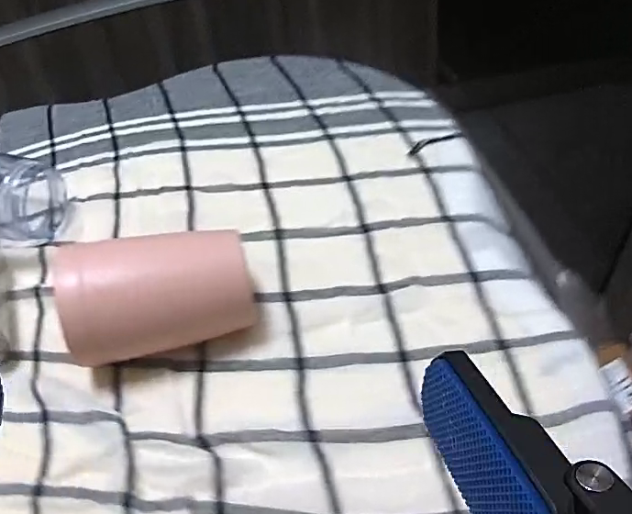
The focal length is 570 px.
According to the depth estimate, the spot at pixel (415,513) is 258 millimeters from the camera.
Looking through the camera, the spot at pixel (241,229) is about 398 millimeters away.
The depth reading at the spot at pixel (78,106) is 529 millimeters.
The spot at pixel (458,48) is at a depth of 981 millimeters.
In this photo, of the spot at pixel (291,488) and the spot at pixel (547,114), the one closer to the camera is the spot at pixel (291,488).
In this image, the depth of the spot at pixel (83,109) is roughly 522 millimeters.
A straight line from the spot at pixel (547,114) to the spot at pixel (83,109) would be 622 millimeters long.
